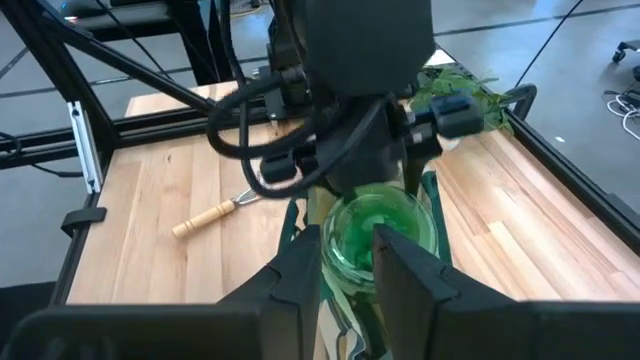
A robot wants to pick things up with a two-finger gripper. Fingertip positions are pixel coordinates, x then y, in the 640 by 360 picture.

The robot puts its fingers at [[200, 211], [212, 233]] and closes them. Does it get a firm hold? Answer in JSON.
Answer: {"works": true}

